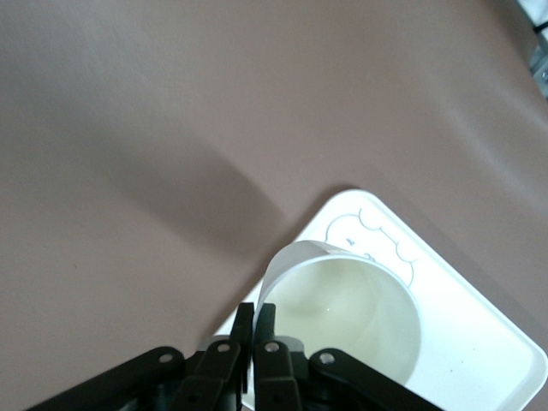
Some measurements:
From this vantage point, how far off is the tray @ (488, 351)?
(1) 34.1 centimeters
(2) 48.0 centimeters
1

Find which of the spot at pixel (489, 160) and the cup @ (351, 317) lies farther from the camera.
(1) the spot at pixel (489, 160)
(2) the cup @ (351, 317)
1

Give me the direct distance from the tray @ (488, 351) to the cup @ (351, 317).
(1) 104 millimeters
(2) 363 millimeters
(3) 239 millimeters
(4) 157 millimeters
3

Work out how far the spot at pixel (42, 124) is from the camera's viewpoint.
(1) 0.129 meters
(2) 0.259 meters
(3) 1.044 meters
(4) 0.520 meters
2

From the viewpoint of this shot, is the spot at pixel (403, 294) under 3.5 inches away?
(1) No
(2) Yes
1

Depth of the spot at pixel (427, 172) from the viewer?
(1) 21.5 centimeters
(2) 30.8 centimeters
2

